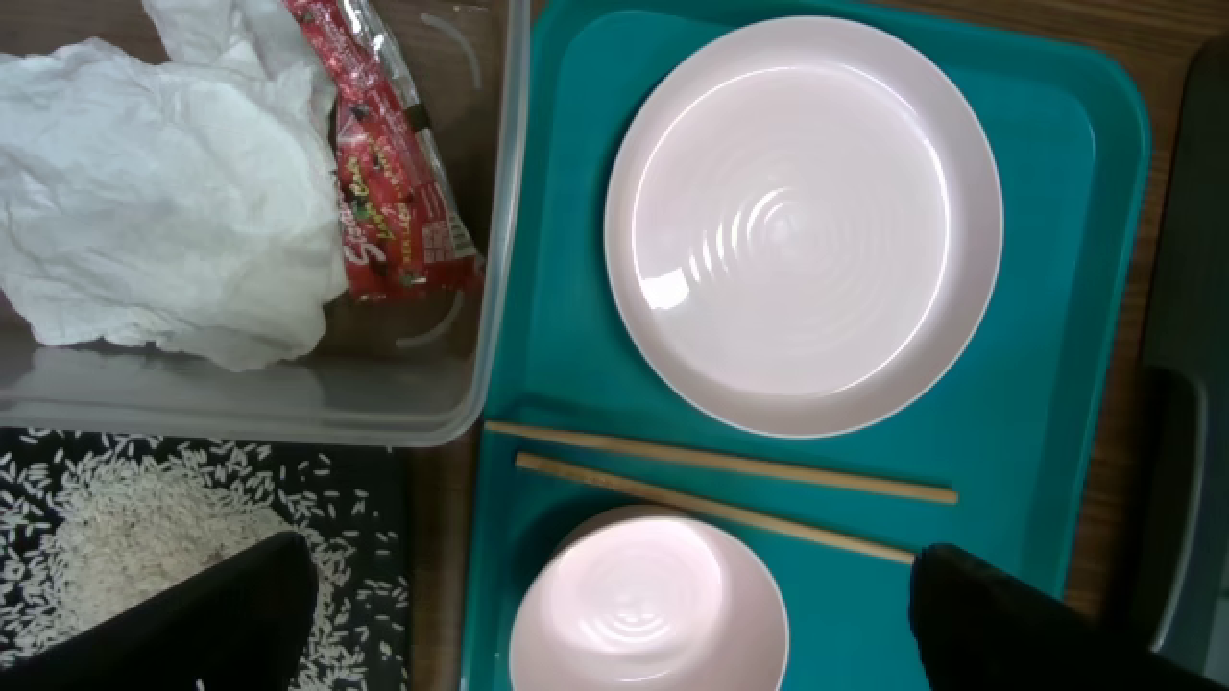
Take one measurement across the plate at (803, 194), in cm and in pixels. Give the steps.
Physical size ≈ 18.8 cm
Edges: (605, 227), (1001, 227)
Size in the image = 1001 - 605 = 396 px
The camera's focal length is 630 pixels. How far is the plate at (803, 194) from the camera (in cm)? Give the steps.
Depth = focal length · physical size / size in the image = 630 · 18.8 / 396 = 29.9 cm
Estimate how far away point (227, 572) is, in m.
0.076
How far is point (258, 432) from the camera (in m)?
0.188
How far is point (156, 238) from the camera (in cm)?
25.1
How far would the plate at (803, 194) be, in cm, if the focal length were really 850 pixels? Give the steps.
Depth = focal length · physical size / size in the image = 850 · 18.8 / 396 = 40.4 cm
